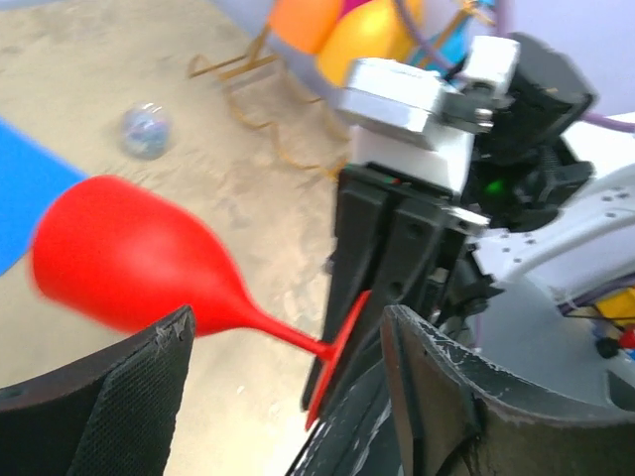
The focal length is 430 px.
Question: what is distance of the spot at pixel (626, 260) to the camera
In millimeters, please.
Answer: 755 mm.

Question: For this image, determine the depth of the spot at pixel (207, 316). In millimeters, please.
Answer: 216 mm.

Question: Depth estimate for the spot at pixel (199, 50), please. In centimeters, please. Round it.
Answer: 75 cm.

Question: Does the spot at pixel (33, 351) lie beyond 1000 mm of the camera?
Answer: No.

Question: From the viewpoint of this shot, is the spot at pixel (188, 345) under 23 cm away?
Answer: Yes.

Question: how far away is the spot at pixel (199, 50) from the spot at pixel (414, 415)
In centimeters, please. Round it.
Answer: 78 cm.

